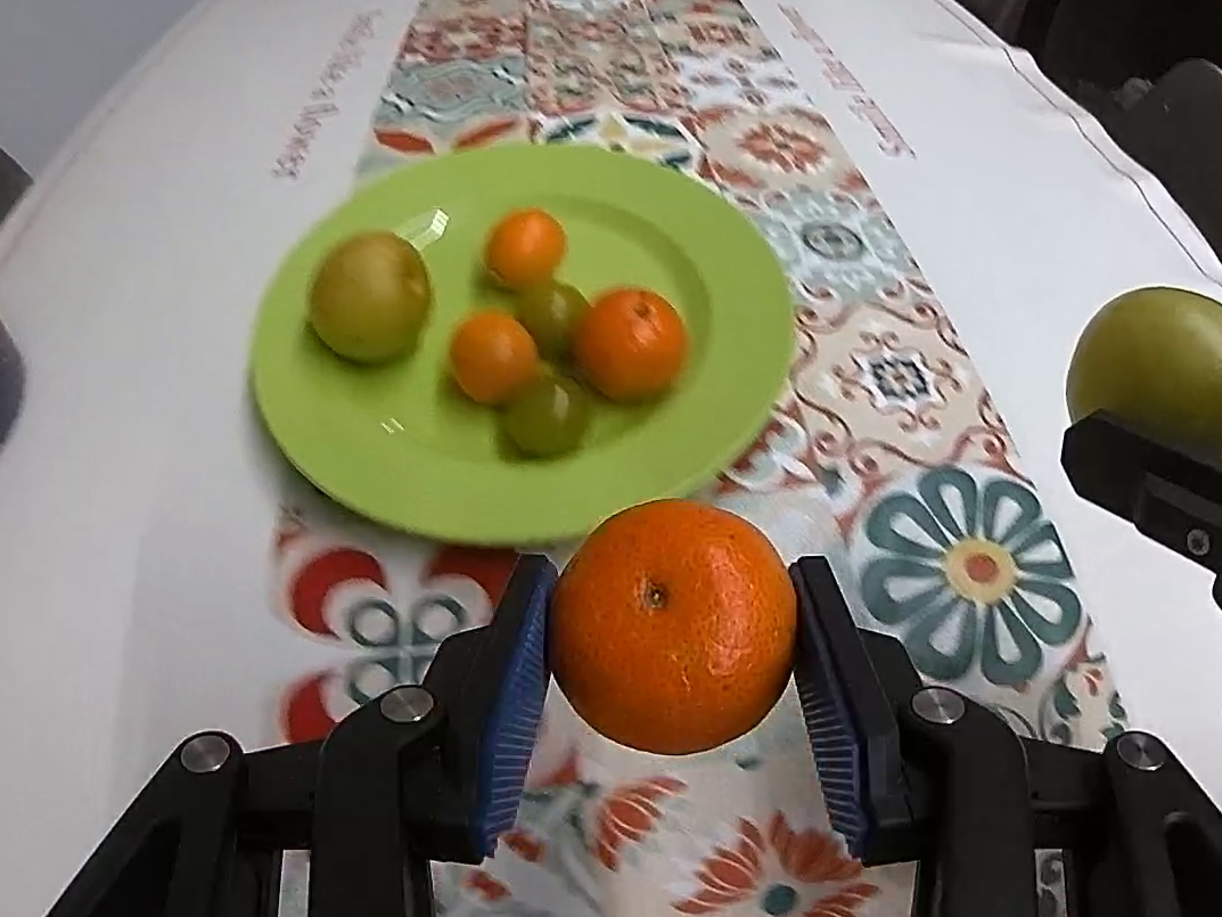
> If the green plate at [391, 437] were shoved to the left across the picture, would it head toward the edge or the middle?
the edge
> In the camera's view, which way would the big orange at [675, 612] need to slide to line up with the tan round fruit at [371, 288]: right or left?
left
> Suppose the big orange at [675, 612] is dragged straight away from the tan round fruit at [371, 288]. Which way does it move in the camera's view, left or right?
right
